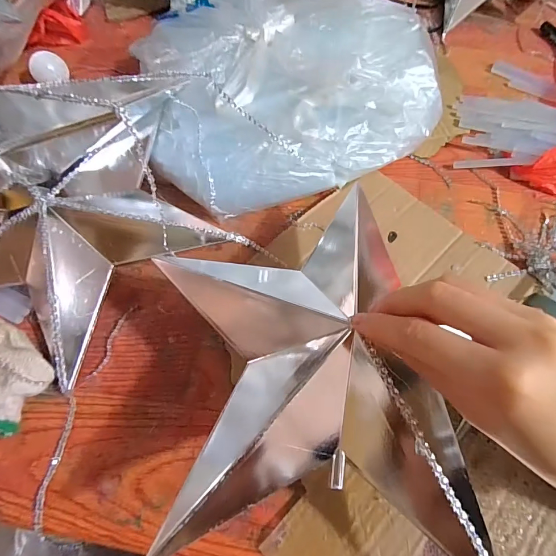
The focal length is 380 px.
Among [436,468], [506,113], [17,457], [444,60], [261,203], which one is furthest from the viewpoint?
[444,60]

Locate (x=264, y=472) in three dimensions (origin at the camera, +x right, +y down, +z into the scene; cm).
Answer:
(-0.5, 9.5, 19.1)

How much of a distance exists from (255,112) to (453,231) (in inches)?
8.46

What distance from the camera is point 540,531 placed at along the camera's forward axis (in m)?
0.228

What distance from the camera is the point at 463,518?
17.1 cm

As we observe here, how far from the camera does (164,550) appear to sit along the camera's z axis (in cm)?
17.9

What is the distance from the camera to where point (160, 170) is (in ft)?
1.181

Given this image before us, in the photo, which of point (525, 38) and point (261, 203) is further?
point (525, 38)

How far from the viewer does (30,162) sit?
31.2cm

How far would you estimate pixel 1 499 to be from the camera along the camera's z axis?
279 mm

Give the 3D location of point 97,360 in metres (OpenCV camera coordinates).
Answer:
(-0.138, 0.063, 0.318)

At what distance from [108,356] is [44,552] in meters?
0.262

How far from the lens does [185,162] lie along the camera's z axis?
347 millimetres

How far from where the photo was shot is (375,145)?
34.3cm

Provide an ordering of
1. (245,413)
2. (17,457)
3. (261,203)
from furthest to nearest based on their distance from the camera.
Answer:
(261,203) > (17,457) > (245,413)

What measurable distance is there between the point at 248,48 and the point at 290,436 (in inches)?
13.54

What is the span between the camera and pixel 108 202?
0.360 meters

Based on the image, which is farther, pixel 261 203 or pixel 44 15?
pixel 44 15

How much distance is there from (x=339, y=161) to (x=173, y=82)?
6.56 inches

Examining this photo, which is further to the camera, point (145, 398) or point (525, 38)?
point (525, 38)

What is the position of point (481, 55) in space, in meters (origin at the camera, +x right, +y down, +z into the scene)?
(0.288, -0.314, 0.487)

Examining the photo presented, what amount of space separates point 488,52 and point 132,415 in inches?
24.24

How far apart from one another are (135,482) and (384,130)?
1.123 ft
